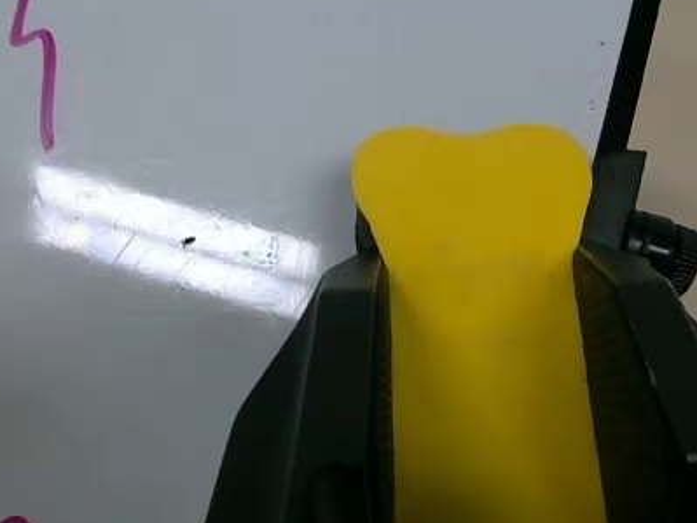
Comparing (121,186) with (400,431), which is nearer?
(400,431)

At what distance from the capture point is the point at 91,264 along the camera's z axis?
0.133 m

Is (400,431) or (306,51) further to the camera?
(306,51)

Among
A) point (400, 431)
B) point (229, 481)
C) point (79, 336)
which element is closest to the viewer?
point (229, 481)

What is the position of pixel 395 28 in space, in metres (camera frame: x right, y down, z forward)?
(0.010, -0.048, 0.138)

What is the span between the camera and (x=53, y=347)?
130mm

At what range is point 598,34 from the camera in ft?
0.435

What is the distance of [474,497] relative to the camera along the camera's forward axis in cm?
8.7

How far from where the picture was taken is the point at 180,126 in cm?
13.7

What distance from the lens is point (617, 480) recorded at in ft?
0.253

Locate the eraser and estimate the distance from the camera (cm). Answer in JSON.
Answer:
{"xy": [476, 315], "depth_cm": 9.4}

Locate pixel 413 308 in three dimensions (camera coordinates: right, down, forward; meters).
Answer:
(0.009, 0.006, 0.094)

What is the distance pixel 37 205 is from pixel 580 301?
0.336 ft

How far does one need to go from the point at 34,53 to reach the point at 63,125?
1.8cm

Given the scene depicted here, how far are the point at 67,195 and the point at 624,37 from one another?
0.114 metres

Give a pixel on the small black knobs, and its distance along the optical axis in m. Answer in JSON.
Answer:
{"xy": [664, 247], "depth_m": 0.118}

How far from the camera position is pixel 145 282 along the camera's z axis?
0.132m

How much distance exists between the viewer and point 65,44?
0.143 metres
